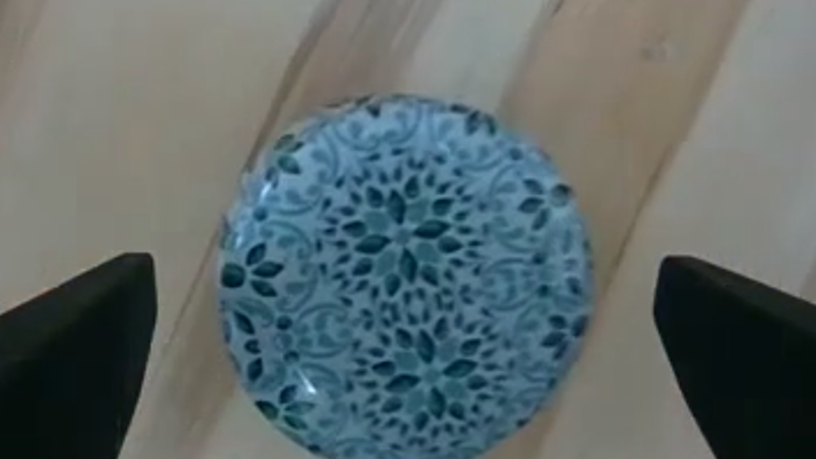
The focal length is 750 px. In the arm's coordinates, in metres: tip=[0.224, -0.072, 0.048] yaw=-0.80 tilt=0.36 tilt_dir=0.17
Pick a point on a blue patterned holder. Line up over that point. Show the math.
Blue patterned holder: at (406, 286)
Where the gripper would land: (364, 251)
Offset right in the picture ≈ 0.008 m
Offset up in the picture ≈ -0.006 m
Picture right, in the arm's axes = (cos(yaw), sin(yaw)) = (cos(-0.80), sin(-0.80)) = (0.697, -0.717)
Picture up, in the arm's axes = (-sin(yaw), cos(yaw)) = (0.717, 0.697)
Move = offset right * picture right + offset up * picture up = 0.008 * (0.697, -0.717) + (-0.006) * (0.717, 0.697) = (0.001, -0.010) m
Target = tip + move = (0.224, -0.072) + (0.001, -0.010) = (0.225, -0.082) m
Distance to move = sqrt(0.001^2 + (-0.010)^2) = 0.010 m
Lined up already (within 0.02 m)? 0.010 < 0.02, so yes
